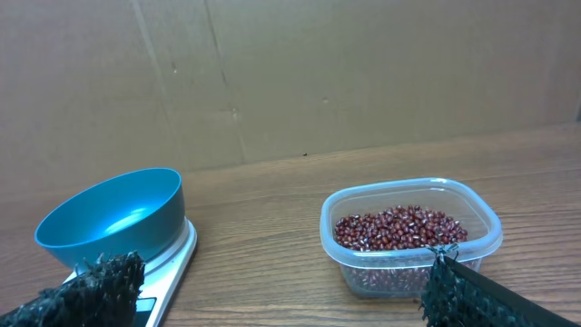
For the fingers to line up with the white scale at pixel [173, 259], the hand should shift 14 cm to the left.
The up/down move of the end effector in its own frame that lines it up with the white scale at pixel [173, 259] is 19 cm down.
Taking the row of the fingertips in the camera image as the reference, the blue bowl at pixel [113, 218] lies above it.
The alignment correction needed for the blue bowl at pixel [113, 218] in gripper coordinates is 26 cm to the left and 18 cm down.
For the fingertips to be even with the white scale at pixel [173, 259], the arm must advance 21 cm.
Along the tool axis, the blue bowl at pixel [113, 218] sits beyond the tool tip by 28 cm.
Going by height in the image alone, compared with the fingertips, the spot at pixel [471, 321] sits lower.
